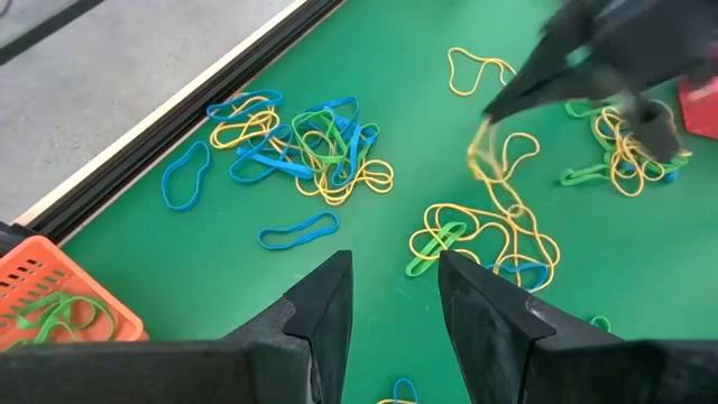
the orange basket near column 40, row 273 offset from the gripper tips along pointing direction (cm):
14.5
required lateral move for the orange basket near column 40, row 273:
left
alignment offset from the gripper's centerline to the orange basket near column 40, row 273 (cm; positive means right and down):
(-25.9, 8.8)
